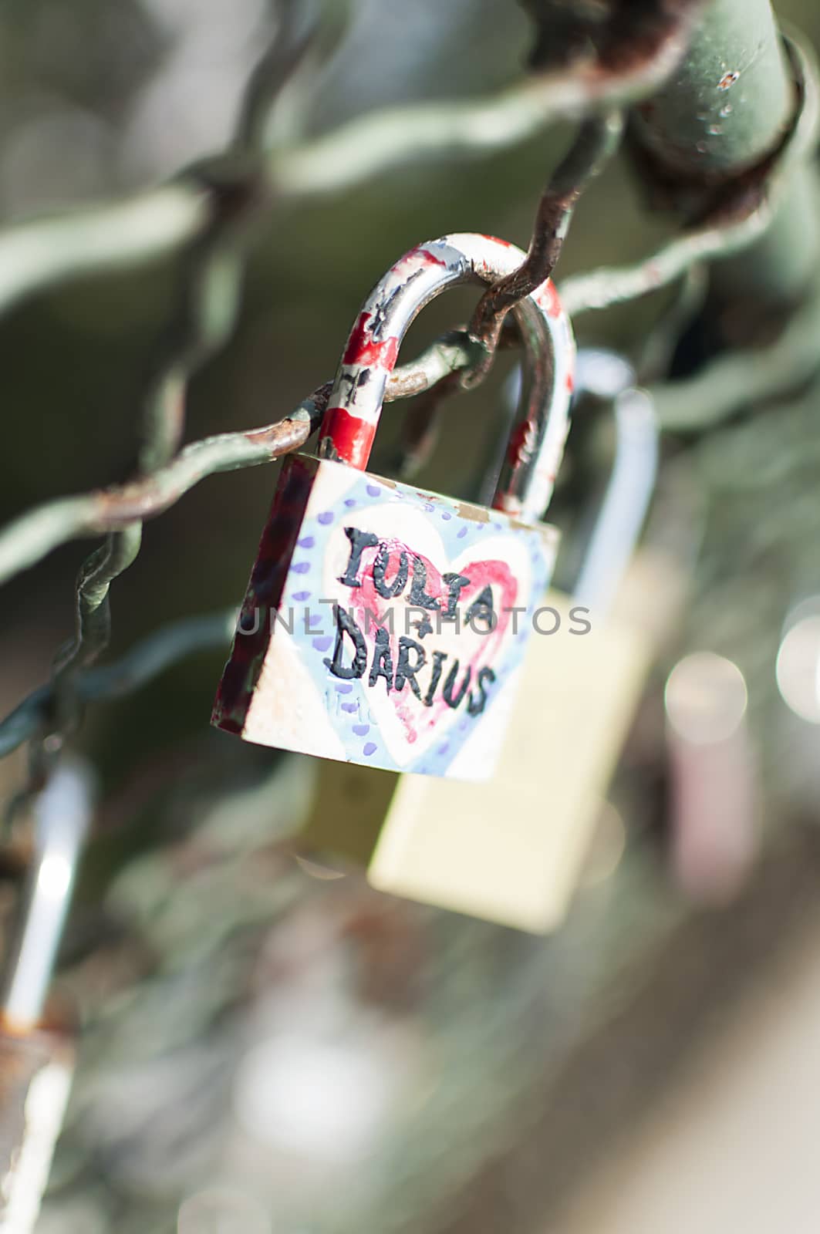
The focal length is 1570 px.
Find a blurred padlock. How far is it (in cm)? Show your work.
Location: (546, 727)
Edges: (433, 900), (649, 406)
Span in pixels = sqrt((649 - 433)^2 + (900 - 406)^2) = 539 px
Physical span: about 8.9 cm
Distance = focal length * physical span / span in pixels = 1570 * 8.9 / 539 = 25.9 cm
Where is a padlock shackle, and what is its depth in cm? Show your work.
Location: (384, 353)
Edges: (365, 301), (565, 432)
Span in pixels = sqrt((565 - 365)^2 + (432 - 301)^2) = 239 px
Physical span: about 2.8 cm
Distance = focal length * physical span / span in pixels = 1570 * 2.8 / 239 = 18.4 cm
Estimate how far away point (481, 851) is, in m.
0.26
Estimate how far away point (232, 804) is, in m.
0.27
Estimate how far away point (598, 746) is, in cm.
26.4
